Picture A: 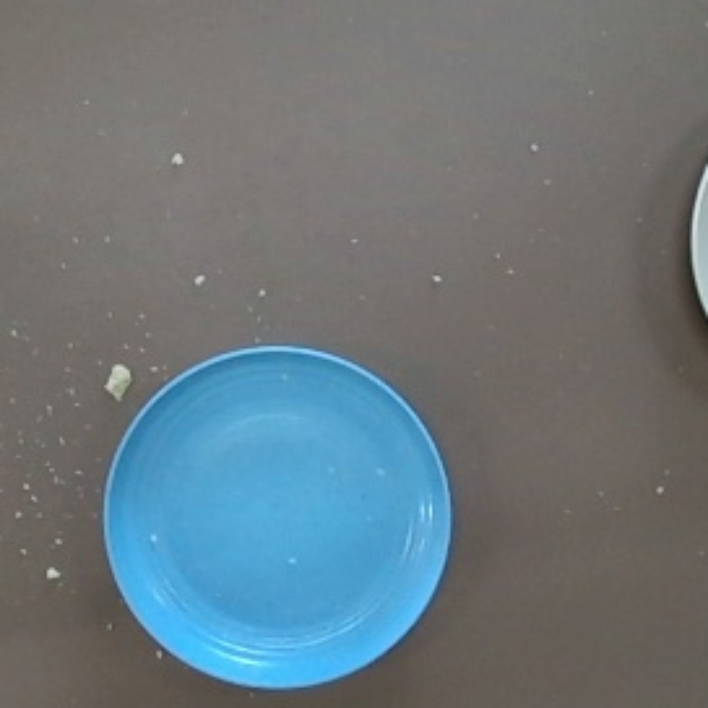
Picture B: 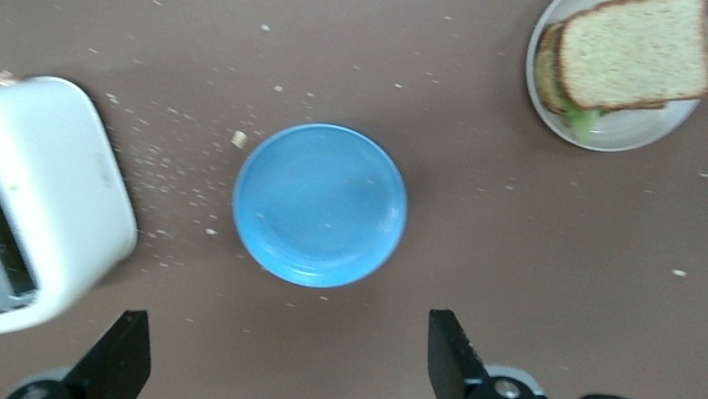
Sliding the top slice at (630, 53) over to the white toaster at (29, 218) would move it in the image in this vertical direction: down.
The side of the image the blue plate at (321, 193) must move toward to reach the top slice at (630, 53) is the right.
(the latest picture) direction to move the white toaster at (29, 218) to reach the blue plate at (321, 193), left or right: right
